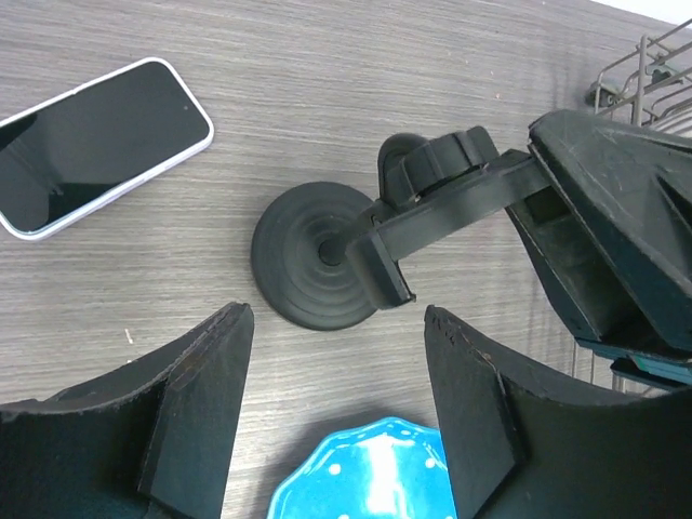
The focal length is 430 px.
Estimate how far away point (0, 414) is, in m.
0.042
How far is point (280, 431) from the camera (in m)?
0.320
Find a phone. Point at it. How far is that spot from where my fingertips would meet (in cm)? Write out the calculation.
Where the fingertips would meet: at (337, 314), depth ≈ 14.9 cm
Phone: at (78, 150), depth ≈ 28.5 cm
Ahead = object depth - fingertip depth = 28.5 - 14.9 = 13.6 cm
Right of the fingertips ≈ -17.9 cm
Down from the fingertips ≈ -9.4 cm
Straight-line distance = √(ahead² + right² + down²) = √(13.6² + (-17.9)² + (-9.4)²) = 24.4 cm
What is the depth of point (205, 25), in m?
0.338
